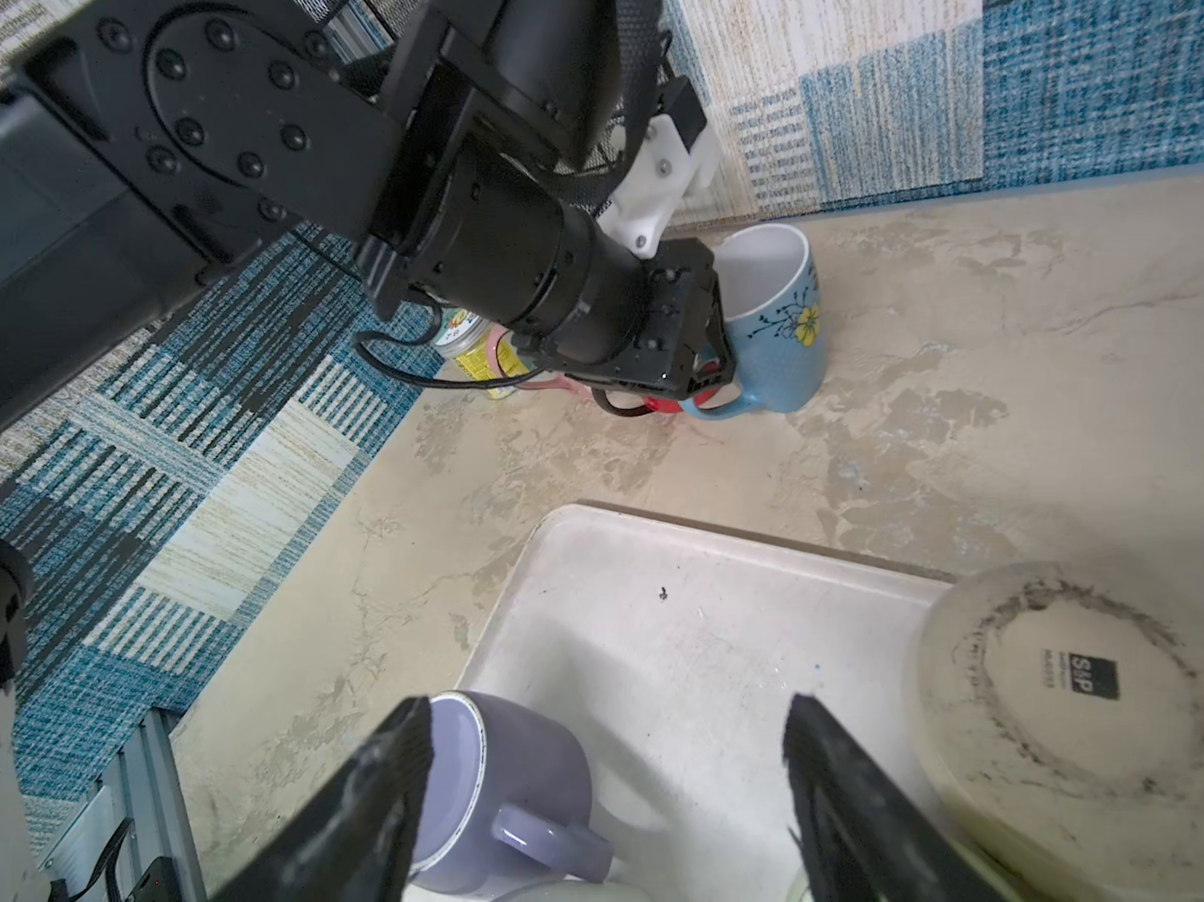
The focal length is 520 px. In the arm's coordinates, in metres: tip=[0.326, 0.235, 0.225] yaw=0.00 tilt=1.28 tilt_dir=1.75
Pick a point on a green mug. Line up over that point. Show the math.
Green mug: pixel (1087, 701)
Spot straight below the gripper: (839, 865)
Error right in the picture ≈ 0.095 m
Error up in the picture ≈ 0.022 m
Picture right, in the arm's axes = (cos(yaw), sin(yaw)) = (cos(0.00), sin(0.00)) = (1.000, 0.000)
Picture up, in the arm's axes = (-sin(yaw), cos(yaw)) = (0.000, 1.000)
Move = error right * picture right + error up * picture up = 0.095 * (1.000, 0.000) + 0.022 * (0.000, 1.000) = (0.095, 0.022) m
New position = tip + move = (0.326, 0.235) + (0.095, 0.022) = (0.421, 0.257) m
Distance to move = sqrt(0.095^2 + 0.022^2) = 0.098 m
Already lined up (within 0.02 m)? 0.098 >= 0.02, so no
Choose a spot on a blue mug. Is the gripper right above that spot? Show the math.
Blue mug: pixel (779, 321)
Spot straight below the gripper: (839, 865)
Error right in the picture ≈ 0.055 m (as if seen from straight overhead; perspective puts the point's pixel left of the landing spot)
Error up in the picture ≈ 0.227 m
Picture right, in the arm's axes = (cos(yaw), sin(yaw)) = (cos(0.00), sin(0.00)) = (1.000, 0.000)
Picture up, in the arm's axes = (-sin(yaw), cos(yaw)) = (0.000, 1.000)
Move = error right * picture right + error up * picture up = 0.055 * (1.000, 0.000) + 0.227 * (0.000, 1.000) = (0.055, 0.227) m
New position = tip + move = (0.326, 0.235) + (0.055, 0.227) = (0.381, 0.462) m
Distance to move = sqrt(0.055^2 + 0.227^2) = 0.234 m
Lined up (within 0.02 m)? 0.234 >= 0.02, so no
